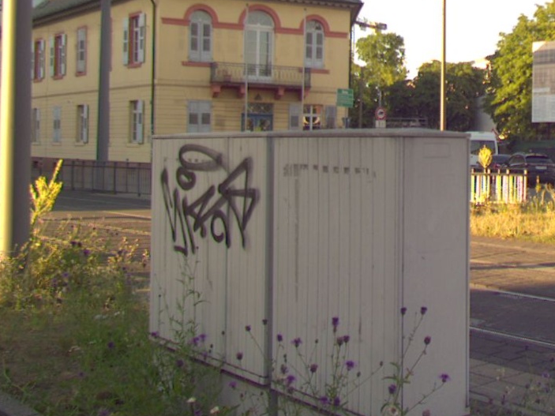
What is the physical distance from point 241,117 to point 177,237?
26256mm

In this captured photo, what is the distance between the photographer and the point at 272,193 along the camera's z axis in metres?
3.44

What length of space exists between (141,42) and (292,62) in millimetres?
7135

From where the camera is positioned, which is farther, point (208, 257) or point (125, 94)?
point (125, 94)

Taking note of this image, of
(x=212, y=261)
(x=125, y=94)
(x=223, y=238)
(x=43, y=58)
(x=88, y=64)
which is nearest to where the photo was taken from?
(x=212, y=261)

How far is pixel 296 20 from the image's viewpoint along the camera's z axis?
3942cm

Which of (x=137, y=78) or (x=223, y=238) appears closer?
(x=223, y=238)

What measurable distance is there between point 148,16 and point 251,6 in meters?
4.82

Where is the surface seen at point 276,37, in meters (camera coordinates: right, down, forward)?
(-0.05, -8.21, 39.24)

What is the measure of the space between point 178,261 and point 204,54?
94.8ft

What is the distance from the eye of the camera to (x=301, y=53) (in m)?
39.6

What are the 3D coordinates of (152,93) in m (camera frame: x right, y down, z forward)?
(-5.68, -5.21, 38.14)

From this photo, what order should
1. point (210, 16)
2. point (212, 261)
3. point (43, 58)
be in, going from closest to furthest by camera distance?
point (212, 261), point (210, 16), point (43, 58)

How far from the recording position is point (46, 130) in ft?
165

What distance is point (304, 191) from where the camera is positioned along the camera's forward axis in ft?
10.5

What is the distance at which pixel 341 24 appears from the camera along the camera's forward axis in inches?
1580

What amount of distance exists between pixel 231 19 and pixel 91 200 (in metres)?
17.1

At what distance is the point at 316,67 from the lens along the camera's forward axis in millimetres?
39898

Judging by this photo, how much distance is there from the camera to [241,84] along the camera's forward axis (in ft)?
128

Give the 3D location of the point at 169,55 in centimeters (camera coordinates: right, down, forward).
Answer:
(-496, -696, 3793)

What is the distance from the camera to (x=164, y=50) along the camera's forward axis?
37.9 metres

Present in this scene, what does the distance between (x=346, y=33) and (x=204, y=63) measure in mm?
7358
